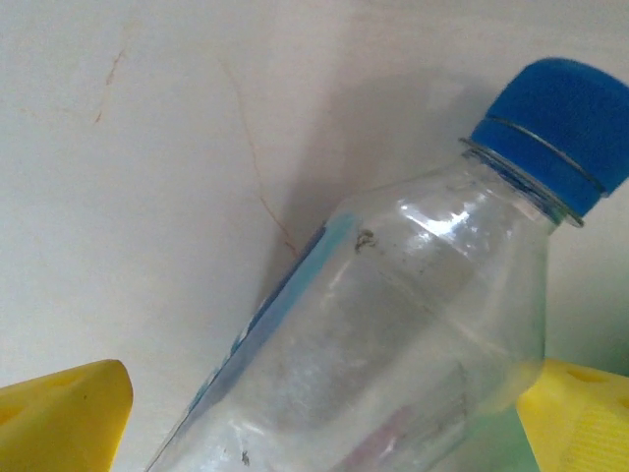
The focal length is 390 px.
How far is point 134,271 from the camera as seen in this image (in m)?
0.141

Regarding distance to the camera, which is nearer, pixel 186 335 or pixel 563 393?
pixel 563 393

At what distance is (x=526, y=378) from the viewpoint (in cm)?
8.7

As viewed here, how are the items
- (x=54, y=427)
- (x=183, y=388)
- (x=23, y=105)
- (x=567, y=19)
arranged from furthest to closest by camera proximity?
(x=183, y=388)
(x=23, y=105)
(x=567, y=19)
(x=54, y=427)

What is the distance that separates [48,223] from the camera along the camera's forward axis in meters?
0.140

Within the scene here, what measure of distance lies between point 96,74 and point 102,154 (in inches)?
1.00

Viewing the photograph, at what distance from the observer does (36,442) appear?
0.065 meters

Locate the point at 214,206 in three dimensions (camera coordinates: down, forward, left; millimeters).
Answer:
(-9, 129, 33)

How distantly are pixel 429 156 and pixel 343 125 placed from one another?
27 mm

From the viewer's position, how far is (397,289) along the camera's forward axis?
0.080 m

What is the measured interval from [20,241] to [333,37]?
0.443ft

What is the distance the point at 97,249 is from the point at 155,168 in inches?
1.57

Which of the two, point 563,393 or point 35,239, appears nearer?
point 563,393

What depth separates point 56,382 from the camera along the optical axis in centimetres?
7.9

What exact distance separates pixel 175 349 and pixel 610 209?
0.153 metres

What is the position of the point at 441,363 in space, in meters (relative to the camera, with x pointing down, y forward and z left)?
(0.026, 0.080, -0.026)

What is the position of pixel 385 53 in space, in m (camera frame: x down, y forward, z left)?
(-0.051, 0.108, -0.020)

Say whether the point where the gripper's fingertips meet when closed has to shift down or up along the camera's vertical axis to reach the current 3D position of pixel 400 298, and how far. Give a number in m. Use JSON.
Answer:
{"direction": "up", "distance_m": 0.022}

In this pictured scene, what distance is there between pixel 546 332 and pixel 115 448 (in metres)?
0.128

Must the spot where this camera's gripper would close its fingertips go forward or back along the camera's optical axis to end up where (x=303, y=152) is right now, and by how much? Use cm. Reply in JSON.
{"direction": "forward", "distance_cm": 2.6}

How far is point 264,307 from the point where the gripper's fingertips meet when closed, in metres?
0.045

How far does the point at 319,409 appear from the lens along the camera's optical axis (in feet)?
0.276

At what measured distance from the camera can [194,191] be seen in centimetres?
12.8

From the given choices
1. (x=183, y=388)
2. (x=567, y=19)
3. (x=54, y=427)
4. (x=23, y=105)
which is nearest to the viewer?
(x=54, y=427)

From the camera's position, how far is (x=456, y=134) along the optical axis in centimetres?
11.1

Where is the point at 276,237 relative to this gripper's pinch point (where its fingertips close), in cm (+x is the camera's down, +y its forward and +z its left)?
(-3.4, 3.5, 1.4)

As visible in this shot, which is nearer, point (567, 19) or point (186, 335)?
point (567, 19)
